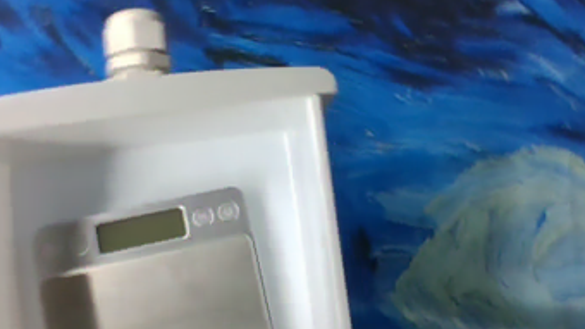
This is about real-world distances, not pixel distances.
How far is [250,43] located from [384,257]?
16.1 cm

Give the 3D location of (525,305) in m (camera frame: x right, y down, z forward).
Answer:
(0.145, 0.088, 0.491)

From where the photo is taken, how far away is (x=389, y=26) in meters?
0.51

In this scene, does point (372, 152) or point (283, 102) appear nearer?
point (283, 102)

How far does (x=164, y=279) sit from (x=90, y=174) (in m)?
0.06

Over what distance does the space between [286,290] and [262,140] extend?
0.07 metres

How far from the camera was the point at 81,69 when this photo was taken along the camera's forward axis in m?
0.49

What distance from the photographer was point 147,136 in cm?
35.9

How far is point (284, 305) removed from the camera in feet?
1.22

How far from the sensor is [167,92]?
30.4 centimetres

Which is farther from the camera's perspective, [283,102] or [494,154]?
[494,154]

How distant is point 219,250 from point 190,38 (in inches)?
7.18

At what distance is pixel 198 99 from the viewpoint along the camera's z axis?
0.30 m

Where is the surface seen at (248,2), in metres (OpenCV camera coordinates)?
(-0.029, -0.105, 0.503)

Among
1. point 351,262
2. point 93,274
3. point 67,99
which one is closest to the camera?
point 67,99

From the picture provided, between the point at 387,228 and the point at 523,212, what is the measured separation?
88 millimetres

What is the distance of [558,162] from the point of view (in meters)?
0.51

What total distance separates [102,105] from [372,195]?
0.23 metres

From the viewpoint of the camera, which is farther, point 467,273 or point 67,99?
point 467,273

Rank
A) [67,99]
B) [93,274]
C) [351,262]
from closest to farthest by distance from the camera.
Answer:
[67,99]
[93,274]
[351,262]

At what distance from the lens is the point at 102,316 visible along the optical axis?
1.166ft

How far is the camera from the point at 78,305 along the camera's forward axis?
0.36 m

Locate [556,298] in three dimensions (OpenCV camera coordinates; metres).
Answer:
(0.165, 0.084, 0.493)
